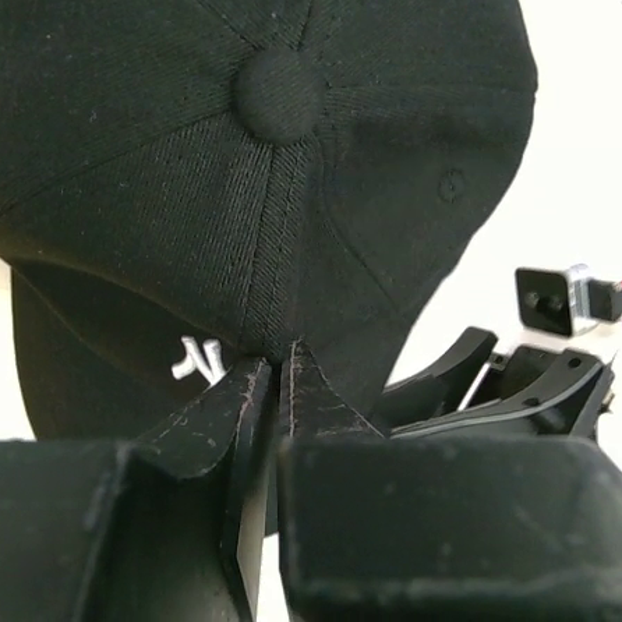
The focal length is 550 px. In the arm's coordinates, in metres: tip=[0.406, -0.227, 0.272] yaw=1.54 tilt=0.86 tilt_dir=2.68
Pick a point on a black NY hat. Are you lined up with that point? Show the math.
Black NY hat: at (222, 158)
Spot straight below the gripper: (134, 273)
Offset right in the picture ≈ -0.018 m (measured parallel to the ground, though from here the point appears right of the landing spot)
Offset up in the picture ≈ 0.050 m
Picture right, in the arm's axes = (cos(yaw), sin(yaw)) = (cos(1.54), sin(1.54)) = (0.031, 1.000)
Picture up, in the arm's axes = (-sin(yaw), cos(yaw)) = (-1.000, 0.031)
Move = offset right × picture right + offset up × picture up = -0.018 × (0.031, 1.000) + 0.050 × (-1.000, 0.031) = (-0.051, -0.016) m
Goal = tip + move = (0.406, -0.227) + (-0.051, -0.016) = (0.355, -0.243) m
Length of the move = √((-0.051)² + (-0.016)²) = 0.053 m
Lined up (within 0.02 m)? 0.053 ≥ 0.02, so no
